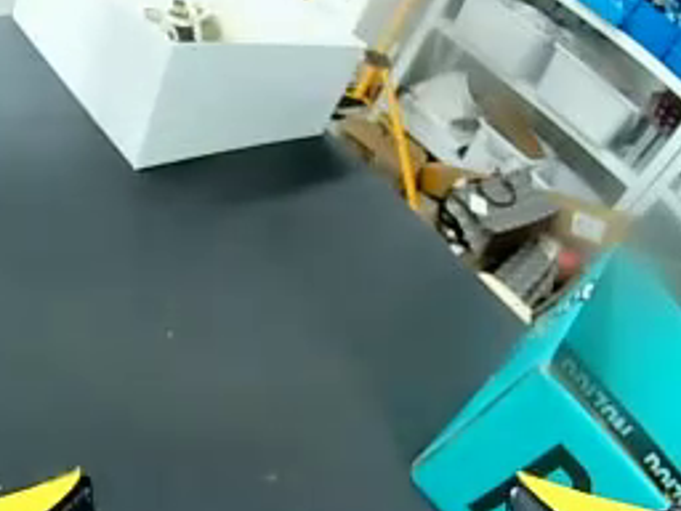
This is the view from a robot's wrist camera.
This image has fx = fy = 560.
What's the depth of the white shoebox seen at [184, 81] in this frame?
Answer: Approximately 48.9 centimetres.
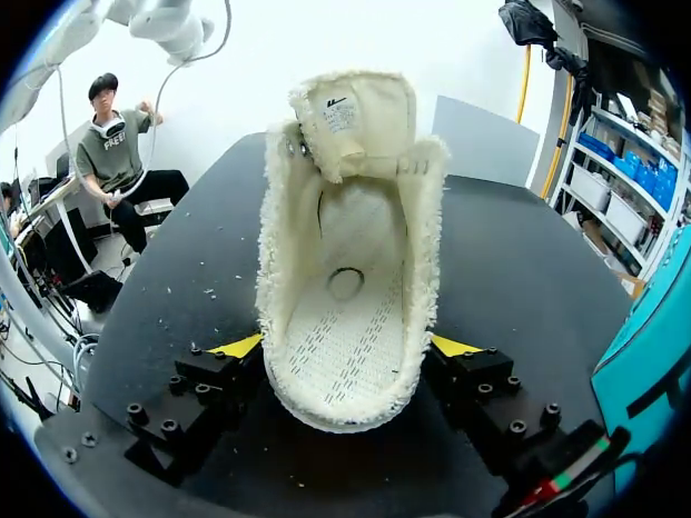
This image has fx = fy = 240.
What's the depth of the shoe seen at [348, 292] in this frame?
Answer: Approximately 14.2 centimetres.
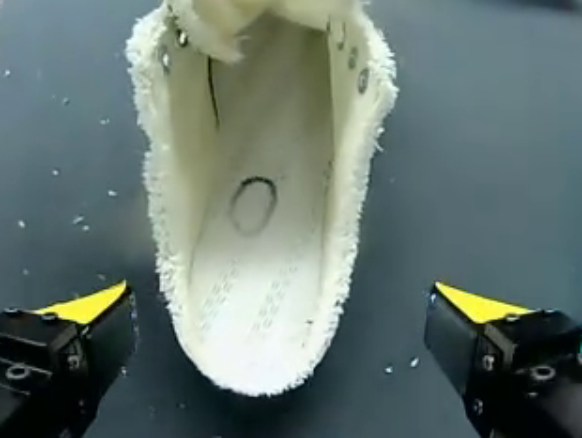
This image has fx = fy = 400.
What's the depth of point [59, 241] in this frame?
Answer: Approximately 19.2 centimetres.
